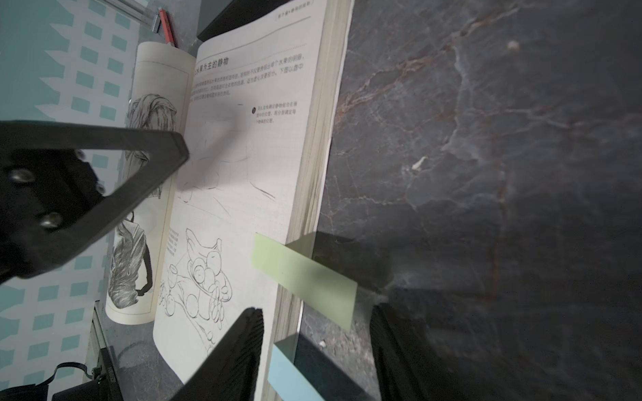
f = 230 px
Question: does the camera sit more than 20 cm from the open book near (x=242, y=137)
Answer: No.

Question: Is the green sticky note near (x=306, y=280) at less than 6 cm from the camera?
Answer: No.

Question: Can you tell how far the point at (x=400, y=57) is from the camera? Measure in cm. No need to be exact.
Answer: 11 cm.

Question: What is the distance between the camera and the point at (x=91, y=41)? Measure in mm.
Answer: 560 mm.

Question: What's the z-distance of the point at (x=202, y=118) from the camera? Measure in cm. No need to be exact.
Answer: 21 cm.

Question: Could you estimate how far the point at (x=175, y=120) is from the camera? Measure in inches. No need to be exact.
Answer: 9 in.

